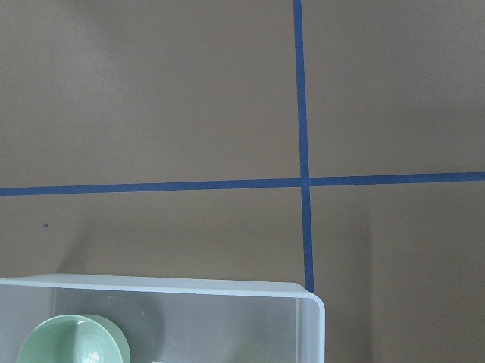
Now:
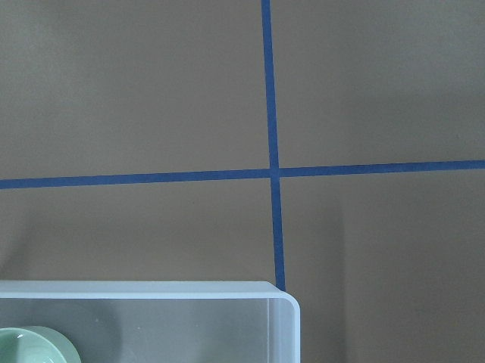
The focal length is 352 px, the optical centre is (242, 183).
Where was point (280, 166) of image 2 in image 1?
[310, 176]
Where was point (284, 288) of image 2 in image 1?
[313, 290]
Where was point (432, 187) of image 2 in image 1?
[460, 197]
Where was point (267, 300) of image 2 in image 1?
[296, 300]
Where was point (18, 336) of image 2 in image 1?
[77, 323]
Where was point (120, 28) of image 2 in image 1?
[166, 50]
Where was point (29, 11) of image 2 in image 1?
[88, 37]
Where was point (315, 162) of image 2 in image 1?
[344, 173]
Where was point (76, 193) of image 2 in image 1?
[126, 199]
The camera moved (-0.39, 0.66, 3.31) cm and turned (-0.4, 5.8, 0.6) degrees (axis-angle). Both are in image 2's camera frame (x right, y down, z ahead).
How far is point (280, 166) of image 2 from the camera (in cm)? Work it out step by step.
In image 1: (310, 176)
Lens distortion: small
With the camera's turn undone = (310, 176) rotated by (0.4, -5.8, -0.6) degrees = (274, 173)
Disparity in y = 173 − 166 = 7 px, too small to triangulate
Estimated depth ≈ 38.7 cm
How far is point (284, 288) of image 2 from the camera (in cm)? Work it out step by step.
In image 1: (313, 290)
Lens distortion: small
With the camera's turn undone = (313, 290) rotated by (0.4, -5.8, -0.6) degrees = (278, 285)
Disparity in x = 278 − 284 = -6 px, too small to triangulate
Estimated depth ≈ 37.4 cm
